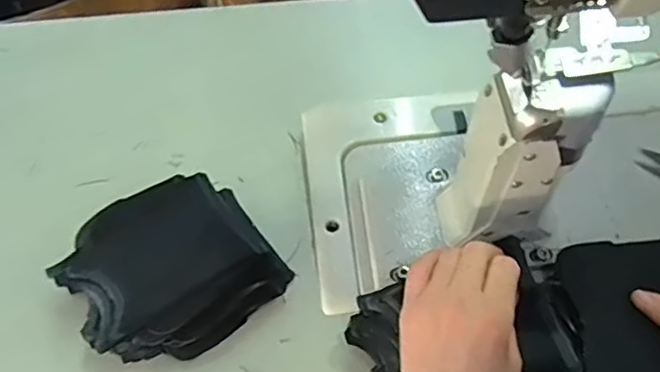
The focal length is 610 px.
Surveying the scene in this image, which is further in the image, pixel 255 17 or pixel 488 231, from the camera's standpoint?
pixel 255 17

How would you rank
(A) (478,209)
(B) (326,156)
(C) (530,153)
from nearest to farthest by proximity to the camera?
(C) (530,153) → (A) (478,209) → (B) (326,156)

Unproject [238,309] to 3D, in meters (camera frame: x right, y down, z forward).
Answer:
(-0.067, 0.093, 0.469)

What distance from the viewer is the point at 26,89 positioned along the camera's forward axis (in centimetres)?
64.2

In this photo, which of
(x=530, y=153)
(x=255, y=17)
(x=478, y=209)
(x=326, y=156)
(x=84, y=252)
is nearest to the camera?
(x=530, y=153)

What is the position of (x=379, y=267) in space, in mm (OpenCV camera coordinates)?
(39, 64, 483)

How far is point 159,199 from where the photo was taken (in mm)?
498

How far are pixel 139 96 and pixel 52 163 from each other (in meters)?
0.106

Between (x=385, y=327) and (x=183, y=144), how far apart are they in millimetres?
278

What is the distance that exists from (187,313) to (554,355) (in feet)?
0.852

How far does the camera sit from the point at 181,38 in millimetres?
673

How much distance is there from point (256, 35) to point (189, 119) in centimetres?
12.0

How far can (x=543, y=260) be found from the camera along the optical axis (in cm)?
47.0

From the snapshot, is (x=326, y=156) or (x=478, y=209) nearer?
(x=478, y=209)

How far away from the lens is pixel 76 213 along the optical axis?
0.552 metres

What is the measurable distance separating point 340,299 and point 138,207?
0.173 metres

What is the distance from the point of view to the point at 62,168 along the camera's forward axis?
58.0 cm

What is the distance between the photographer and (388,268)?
1.577 feet

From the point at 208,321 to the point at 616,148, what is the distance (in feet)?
1.202

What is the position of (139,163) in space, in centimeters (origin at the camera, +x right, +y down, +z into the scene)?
(-17.3, -2.0, 58.5)

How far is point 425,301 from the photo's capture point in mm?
376

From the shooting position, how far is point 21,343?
479mm

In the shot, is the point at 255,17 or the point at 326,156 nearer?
the point at 326,156
